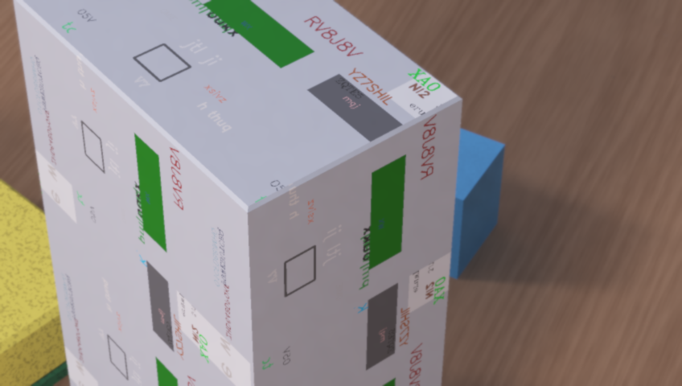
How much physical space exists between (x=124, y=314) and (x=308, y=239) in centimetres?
8.6

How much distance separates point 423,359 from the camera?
444mm

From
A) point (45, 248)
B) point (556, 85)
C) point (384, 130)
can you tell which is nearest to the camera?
point (384, 130)

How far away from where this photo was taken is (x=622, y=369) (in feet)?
1.845

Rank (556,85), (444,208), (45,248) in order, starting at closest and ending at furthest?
(444,208) → (45,248) → (556,85)

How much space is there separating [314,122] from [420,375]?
94 millimetres

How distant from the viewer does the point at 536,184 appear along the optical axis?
24.67 inches

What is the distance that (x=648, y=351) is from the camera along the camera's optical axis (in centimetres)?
56.8

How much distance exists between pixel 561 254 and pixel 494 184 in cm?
3.5

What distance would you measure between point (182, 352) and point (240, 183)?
0.075 metres

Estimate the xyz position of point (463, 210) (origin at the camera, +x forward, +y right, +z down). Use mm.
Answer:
(570, 40, 6)

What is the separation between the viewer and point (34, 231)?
1.843 feet

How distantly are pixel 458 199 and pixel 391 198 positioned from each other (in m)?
0.175

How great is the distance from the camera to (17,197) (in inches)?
22.57

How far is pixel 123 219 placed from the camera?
421 millimetres

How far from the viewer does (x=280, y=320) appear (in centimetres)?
39.3

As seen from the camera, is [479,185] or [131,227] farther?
[479,185]

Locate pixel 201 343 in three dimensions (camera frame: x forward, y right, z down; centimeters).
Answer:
(41.6, -3.3, 3.6)

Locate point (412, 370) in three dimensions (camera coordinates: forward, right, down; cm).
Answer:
(44.4, 1.8, 4.5)

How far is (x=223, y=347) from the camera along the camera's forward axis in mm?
405

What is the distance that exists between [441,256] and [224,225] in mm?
69

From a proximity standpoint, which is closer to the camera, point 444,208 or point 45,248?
point 444,208
